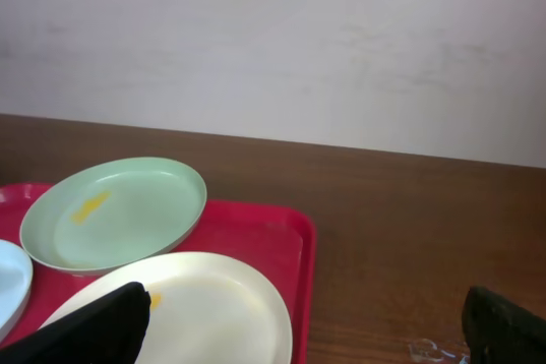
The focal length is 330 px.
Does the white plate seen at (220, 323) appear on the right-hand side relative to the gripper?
no
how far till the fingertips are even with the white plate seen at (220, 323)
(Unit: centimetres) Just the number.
12.8
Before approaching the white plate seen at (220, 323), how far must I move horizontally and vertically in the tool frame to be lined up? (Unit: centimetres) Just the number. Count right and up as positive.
-7.1, -15.4
